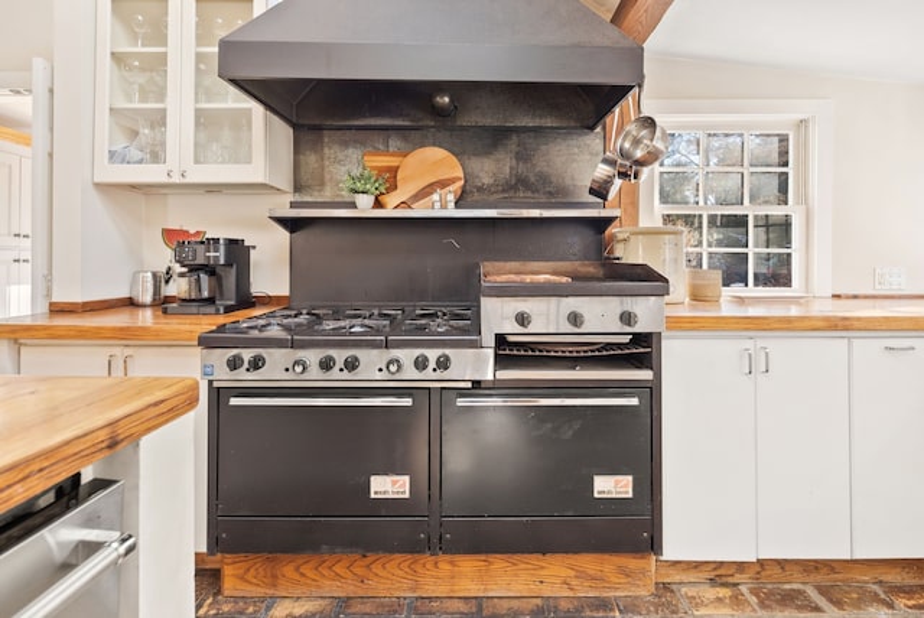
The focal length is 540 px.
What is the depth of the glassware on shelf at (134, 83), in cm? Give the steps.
Opposite edges: (134, 58), (134, 103)
Physical span ≈ 19.0 cm
Span in the image = 103 - 58 = 45 px
Distance = focal length · physical span / span in the image = 540 · 19.0 / 45 = 228.0 cm
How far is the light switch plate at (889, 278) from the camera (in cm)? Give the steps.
Opposite edges: (873, 278), (905, 278)
Physical span ≈ 16.0 cm
Span in the image = 905 - 873 = 32 px
Distance = focal length · physical span / span in the image = 540 · 16.0 / 32 = 270.0 cm
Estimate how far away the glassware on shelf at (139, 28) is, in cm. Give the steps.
Opposite edges: (137, 13), (141, 47)
Physical span ≈ 14.2 cm
Span in the image = √((141 - 137)² + (47 - 13)²) = 34 px
Distance = focal length · physical span / span in the image = 540 · 14.2 / 34 = 225.5 cm
